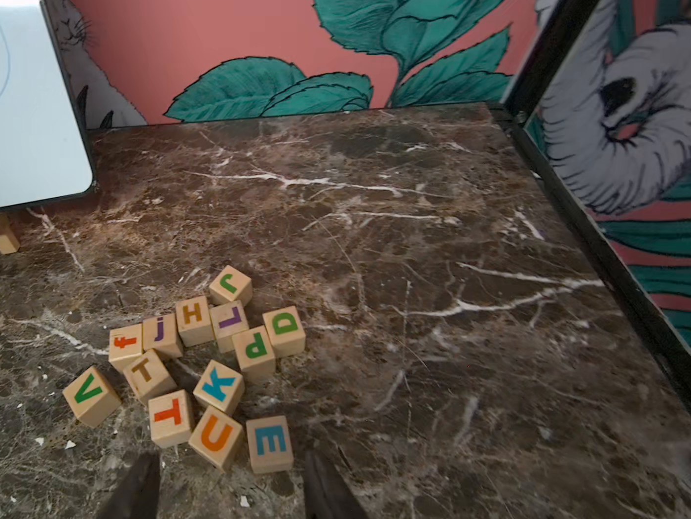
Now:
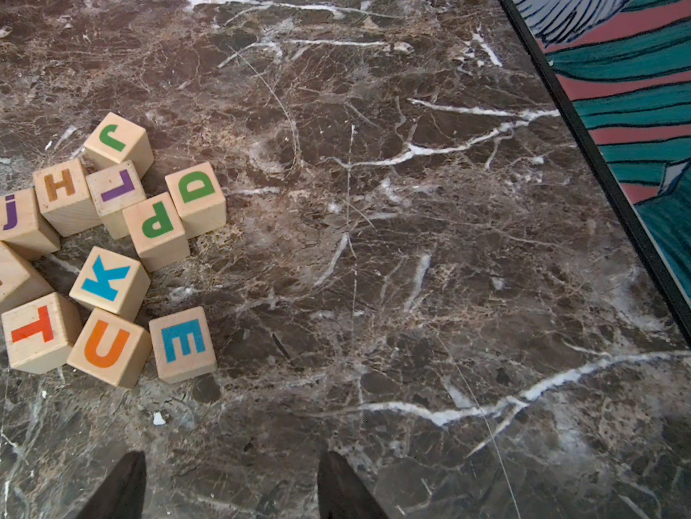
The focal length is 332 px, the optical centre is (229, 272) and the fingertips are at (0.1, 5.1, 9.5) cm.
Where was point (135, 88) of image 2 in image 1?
[242, 242]
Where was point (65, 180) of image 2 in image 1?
[196, 310]
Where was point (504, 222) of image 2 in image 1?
[550, 377]
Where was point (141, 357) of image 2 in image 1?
[236, 448]
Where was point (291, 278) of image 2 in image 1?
[354, 401]
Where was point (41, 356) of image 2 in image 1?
[172, 435]
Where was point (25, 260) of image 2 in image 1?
[162, 362]
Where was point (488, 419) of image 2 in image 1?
out of view
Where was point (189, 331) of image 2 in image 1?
[275, 433]
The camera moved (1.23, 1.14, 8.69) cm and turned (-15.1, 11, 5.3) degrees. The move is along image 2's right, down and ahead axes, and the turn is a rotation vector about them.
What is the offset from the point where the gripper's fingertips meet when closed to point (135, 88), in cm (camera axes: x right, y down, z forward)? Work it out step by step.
Match in image 1: (242, 242)
Lens distortion: small, but non-square pixels can throw off triangulation
Estimated depth: about 27.0 cm
Right of the camera: about -7.7 cm
Down from the camera: about -14.0 cm
From the fingertips = (right, down, depth) - fingertips = (-7.7, -14.0, 27.0) - (0.1, 5.1, 9.5) = (-7.8, -19.1, 17.5) cm
Between the fingers? no
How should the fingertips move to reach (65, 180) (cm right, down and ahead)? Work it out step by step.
Match in image 1: (196, 310)
Lens distortion: small
Corrected for the turn = (196, 310) rotated by (15.1, -11, -5.3) degrees = (129, 228)
Disparity in x = 129 - 65 = 64 px
Pixels from centre = 129 - 229 = -100 px
Depth = (focal length * move right - pixels from centre * move ahead) / disparity = (332 * 1.23 - (-100) * 8.69) / 64 = (408.36 - (-869)) / 64 = 1277.36 / 64 = 20.0 cm
Right of the camera: about -9.9 cm
Down from the camera: about -5.2 cm
From the fingertips = (right, down, depth) - fingertips = (-9.9, -5.2, 20.0) - (0.1, 5.1, 9.5) = (-10.0, -10.3, 10.5) cm
Between the fingers? no
